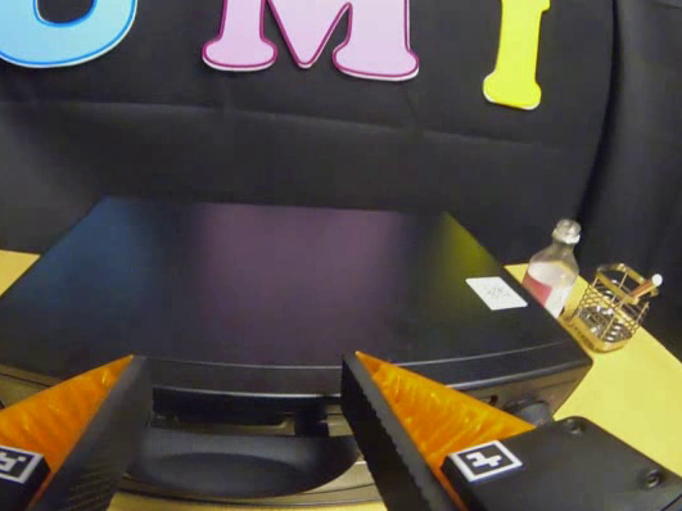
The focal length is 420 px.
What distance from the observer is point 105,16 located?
0.45 m

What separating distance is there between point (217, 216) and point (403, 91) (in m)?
0.49

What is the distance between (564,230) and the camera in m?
0.41

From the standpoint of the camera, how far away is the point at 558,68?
73.7 centimetres

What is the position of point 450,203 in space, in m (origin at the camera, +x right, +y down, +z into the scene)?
(0.215, -0.108, 0.797)

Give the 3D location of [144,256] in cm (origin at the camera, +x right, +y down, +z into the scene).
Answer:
(-12.0, 0.3, 24.1)

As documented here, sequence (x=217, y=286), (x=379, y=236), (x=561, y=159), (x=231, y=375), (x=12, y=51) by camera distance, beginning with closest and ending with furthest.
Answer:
(x=231, y=375), (x=217, y=286), (x=379, y=236), (x=12, y=51), (x=561, y=159)

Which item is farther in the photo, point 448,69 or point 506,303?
point 448,69

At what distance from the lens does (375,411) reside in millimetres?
114

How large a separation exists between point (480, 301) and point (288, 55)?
1.723ft

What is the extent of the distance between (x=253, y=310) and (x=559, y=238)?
35.0 cm

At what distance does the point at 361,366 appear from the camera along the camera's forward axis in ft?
0.47

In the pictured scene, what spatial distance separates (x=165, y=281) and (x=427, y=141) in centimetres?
60.7

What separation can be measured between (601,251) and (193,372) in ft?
3.61

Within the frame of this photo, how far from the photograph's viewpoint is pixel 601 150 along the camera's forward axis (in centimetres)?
89.2

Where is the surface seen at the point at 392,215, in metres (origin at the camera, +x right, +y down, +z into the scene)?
(0.044, -0.038, 0.356)

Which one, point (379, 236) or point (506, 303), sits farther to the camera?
point (379, 236)

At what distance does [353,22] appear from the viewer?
573 mm

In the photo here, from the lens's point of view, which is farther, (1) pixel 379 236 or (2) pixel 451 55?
(2) pixel 451 55

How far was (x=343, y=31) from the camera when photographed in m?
0.58

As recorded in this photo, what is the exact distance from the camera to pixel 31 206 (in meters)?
0.56

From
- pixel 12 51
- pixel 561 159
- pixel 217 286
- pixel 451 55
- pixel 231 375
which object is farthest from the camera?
pixel 561 159

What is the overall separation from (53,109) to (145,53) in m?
0.18
